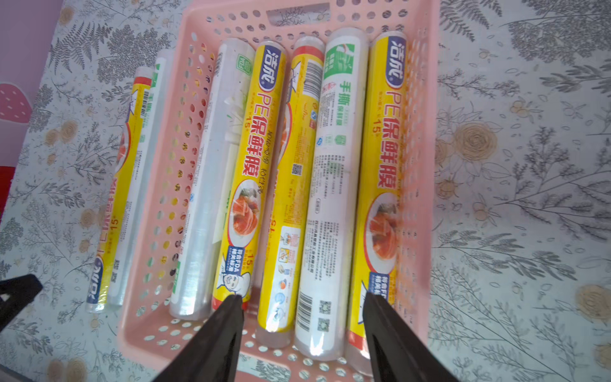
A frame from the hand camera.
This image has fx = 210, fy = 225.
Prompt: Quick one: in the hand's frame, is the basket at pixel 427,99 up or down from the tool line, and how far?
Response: 0.071 meters up

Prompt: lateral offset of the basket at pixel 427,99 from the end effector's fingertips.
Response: 0.095 meters to the right

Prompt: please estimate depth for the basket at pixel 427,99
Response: roughly 0.165 meters

